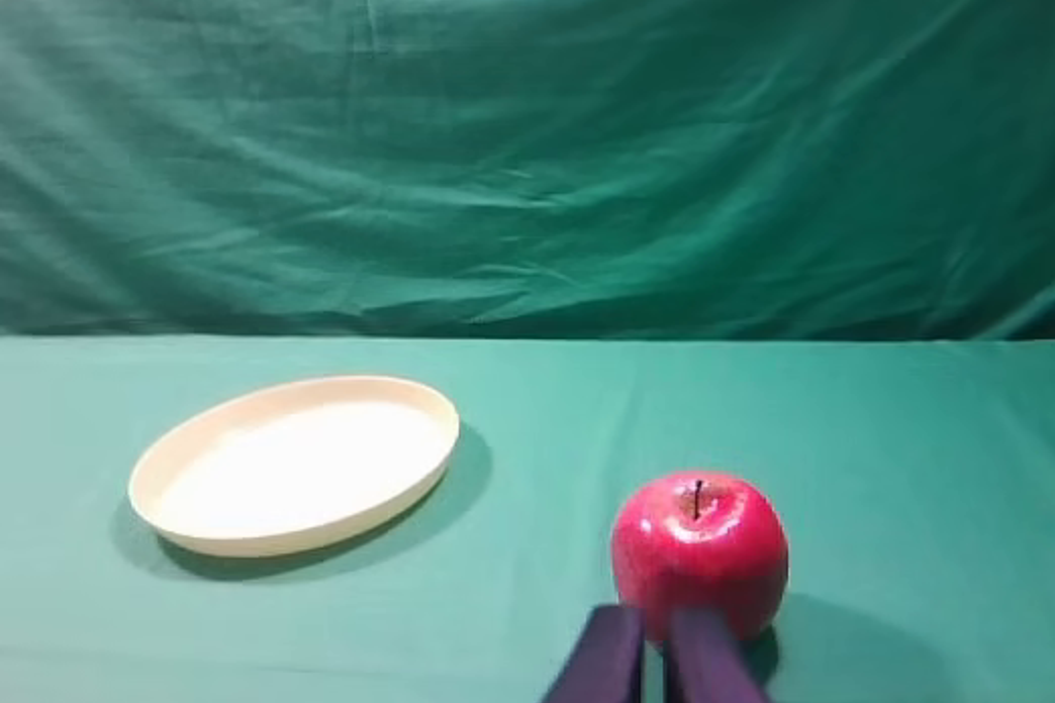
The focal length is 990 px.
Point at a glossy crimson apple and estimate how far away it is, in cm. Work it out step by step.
Location: (702, 550)
Opposite edges: (611, 557), (789, 553)
Size in pixels = √((789 - 611)² + (557 - 553)²) = 178 px
True size ≈ 7.7 cm
Depth = focal length × true size / size in pixels = 990 × 7.7 / 178 = 42.8 cm
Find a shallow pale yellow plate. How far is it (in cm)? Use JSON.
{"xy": [296, 463], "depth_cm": 61.8}
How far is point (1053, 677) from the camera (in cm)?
42.2
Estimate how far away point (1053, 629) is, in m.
0.447
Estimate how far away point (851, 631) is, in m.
0.455
